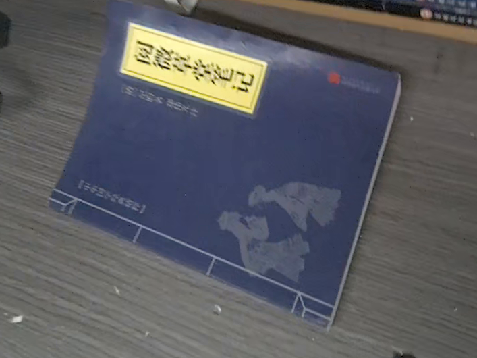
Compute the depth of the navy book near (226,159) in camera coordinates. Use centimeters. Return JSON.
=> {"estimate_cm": 26.2}
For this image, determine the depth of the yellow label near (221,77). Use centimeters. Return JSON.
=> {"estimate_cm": 27.5}
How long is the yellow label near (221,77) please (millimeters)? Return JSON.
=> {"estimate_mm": 92}
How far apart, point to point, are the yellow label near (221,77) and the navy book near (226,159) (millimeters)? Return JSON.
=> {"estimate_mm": 47}
